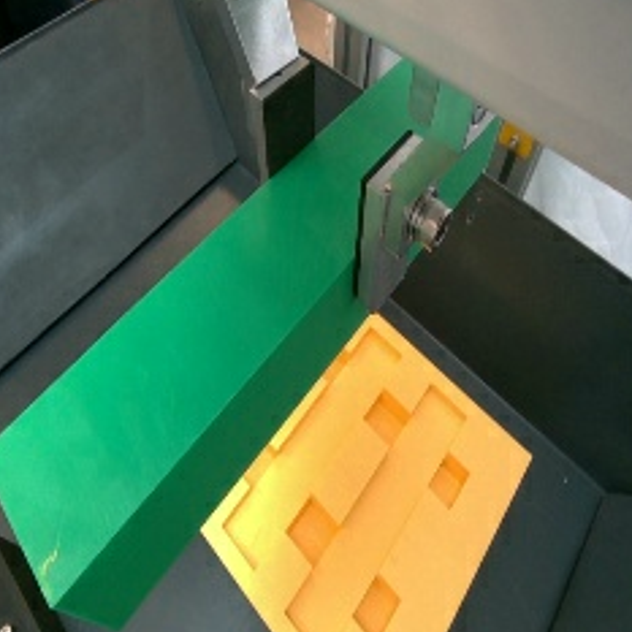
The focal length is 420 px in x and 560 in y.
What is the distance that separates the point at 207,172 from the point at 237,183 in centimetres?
4.2

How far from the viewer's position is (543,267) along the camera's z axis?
343 millimetres

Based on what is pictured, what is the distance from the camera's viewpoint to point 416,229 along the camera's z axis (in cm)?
11.2

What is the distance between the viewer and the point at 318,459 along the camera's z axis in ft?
1.255

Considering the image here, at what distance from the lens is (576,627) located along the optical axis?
34.9cm

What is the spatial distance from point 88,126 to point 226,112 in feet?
0.567

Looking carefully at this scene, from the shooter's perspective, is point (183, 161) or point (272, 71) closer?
point (272, 71)

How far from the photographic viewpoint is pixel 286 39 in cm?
12.8

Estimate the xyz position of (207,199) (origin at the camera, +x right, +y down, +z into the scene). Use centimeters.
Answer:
(-14.9, -12.0, 57.8)

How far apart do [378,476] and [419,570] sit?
0.067 metres

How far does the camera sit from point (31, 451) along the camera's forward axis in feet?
0.326

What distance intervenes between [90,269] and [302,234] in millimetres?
461

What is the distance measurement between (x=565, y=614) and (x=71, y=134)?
62.9 cm

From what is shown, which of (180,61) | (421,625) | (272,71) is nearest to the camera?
(272,71)

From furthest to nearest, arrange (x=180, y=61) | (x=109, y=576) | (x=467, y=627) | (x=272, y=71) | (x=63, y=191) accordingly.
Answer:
1. (x=180, y=61)
2. (x=63, y=191)
3. (x=467, y=627)
4. (x=272, y=71)
5. (x=109, y=576)

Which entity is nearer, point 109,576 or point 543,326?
point 109,576

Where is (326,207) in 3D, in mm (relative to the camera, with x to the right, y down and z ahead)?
(3, -26, 135)

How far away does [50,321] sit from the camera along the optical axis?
483 mm

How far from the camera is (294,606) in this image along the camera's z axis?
1.087 ft

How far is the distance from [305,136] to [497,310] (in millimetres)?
311

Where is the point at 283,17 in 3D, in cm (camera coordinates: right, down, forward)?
(-1.0, -6.6, 12.5)

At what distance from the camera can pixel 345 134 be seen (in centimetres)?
15.2

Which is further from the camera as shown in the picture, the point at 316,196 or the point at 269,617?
the point at 269,617
